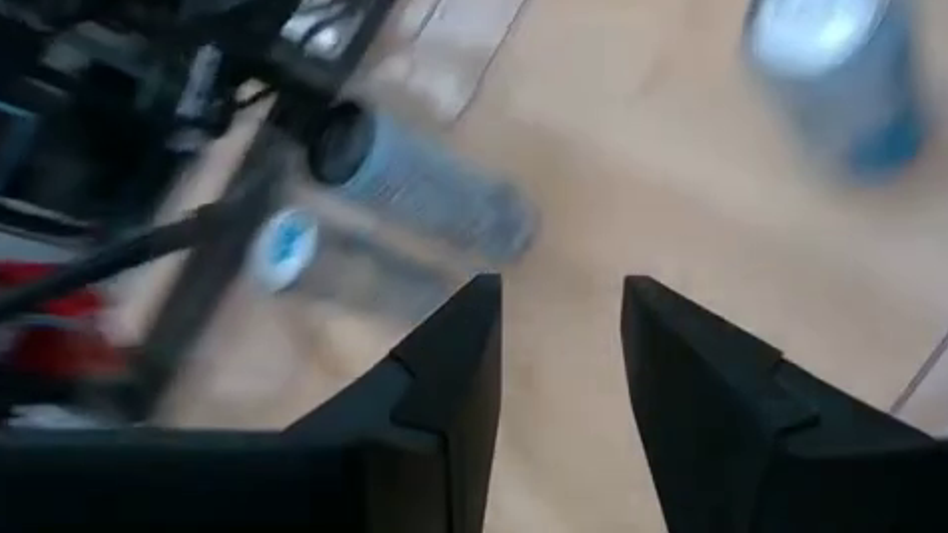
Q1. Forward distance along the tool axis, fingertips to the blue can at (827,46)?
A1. Close to 15.2 cm.

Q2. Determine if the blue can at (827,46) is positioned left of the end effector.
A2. no

